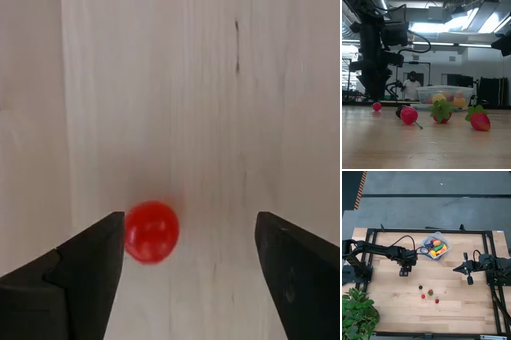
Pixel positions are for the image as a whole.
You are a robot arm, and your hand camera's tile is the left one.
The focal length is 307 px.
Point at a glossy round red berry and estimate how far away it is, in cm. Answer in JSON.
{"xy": [150, 232], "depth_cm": 11.7}
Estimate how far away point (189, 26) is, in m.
0.12
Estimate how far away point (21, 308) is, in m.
0.04
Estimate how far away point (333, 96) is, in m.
0.12
